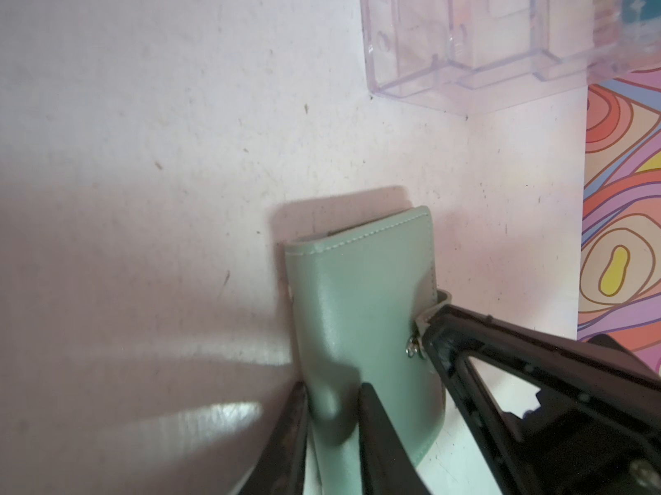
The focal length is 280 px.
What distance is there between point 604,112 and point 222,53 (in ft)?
2.463

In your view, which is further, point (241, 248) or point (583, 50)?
point (583, 50)

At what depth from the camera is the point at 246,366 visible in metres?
0.085

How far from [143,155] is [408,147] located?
106mm

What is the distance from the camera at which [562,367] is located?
90 mm

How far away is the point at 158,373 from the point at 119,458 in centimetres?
1.8

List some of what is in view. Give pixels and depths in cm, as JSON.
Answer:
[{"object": "snap", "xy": [414, 347], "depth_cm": 11.9}, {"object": "card holder", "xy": [362, 295], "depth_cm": 9.7}]

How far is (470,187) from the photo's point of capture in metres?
0.180

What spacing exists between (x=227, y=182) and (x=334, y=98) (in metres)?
0.050

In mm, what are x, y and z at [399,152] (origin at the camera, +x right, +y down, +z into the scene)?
(32, -41, 126)

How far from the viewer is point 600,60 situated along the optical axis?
0.366 feet

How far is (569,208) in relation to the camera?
41.9cm

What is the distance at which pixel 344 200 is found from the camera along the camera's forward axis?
0.345 feet

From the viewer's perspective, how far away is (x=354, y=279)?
0.306 feet

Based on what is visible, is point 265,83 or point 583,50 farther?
point 583,50

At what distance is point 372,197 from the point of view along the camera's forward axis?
11.6cm

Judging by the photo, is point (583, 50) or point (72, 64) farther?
point (583, 50)

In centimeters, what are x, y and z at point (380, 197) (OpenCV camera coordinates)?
(2.2, -2.0, 11.9)
